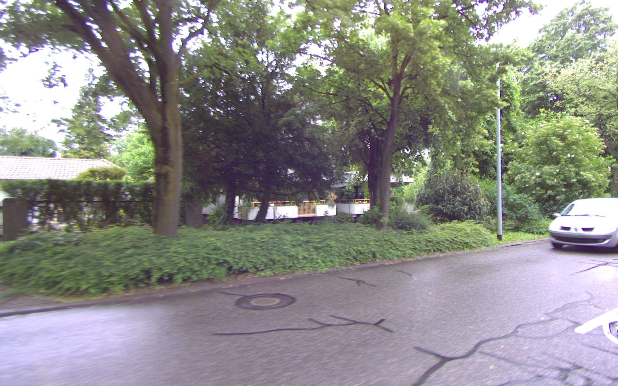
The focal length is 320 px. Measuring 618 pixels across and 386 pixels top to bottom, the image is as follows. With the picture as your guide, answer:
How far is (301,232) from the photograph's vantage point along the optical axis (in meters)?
8.71

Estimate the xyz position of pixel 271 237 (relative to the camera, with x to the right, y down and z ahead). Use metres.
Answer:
(-0.93, 0.97, 7.49)

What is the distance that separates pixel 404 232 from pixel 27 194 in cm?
1122

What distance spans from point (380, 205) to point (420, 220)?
1.57 metres

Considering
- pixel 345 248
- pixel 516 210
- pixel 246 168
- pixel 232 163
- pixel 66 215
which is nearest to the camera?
pixel 345 248

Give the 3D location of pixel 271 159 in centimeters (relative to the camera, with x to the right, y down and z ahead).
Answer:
(-157, -134, 1240)

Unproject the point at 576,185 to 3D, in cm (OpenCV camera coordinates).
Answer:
(1281, -48, 1530)

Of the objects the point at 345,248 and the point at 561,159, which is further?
the point at 561,159

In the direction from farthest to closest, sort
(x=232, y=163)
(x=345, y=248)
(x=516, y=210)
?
(x=516, y=210) > (x=232, y=163) > (x=345, y=248)

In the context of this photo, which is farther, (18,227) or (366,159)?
(366,159)

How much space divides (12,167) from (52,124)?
789 inches

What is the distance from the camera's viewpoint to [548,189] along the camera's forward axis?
15425 millimetres

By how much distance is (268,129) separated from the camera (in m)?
10.9

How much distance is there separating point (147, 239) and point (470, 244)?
31.7ft

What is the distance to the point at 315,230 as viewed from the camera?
8883 mm

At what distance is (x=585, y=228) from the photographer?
997 centimetres

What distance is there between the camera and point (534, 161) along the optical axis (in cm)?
1664

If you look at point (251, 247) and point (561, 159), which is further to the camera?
point (561, 159)

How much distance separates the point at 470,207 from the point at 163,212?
11572 mm

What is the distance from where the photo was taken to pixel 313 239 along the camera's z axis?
323 inches

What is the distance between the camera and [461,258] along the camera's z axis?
8.23m

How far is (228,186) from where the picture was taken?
1405cm

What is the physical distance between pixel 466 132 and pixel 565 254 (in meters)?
4.33
